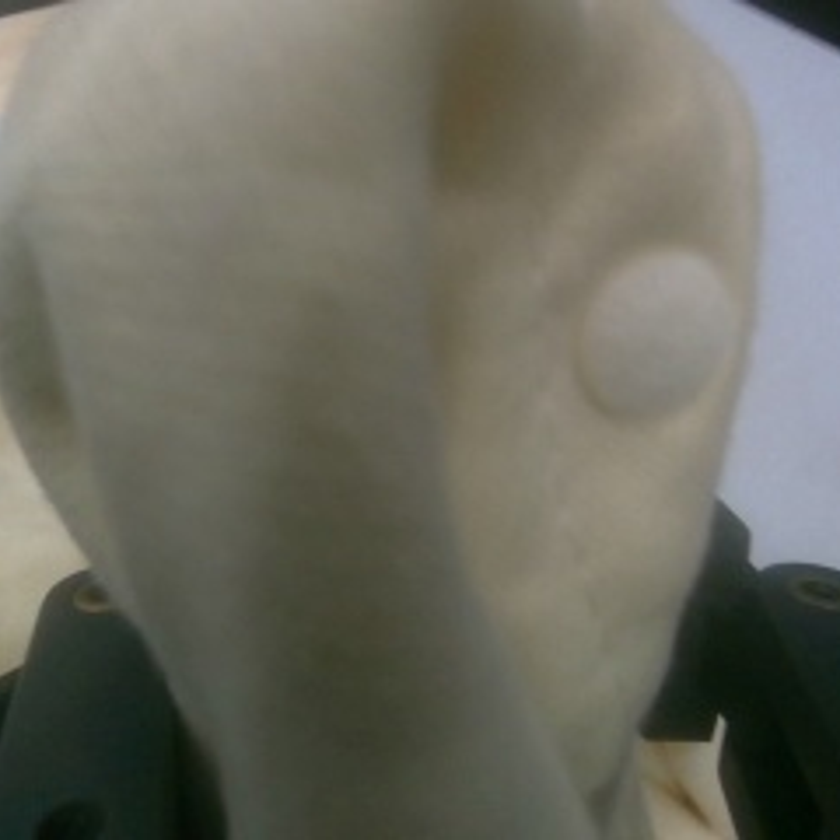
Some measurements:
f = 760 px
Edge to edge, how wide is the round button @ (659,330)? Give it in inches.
~0.5 inches
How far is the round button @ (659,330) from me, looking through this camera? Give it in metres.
~0.057 metres
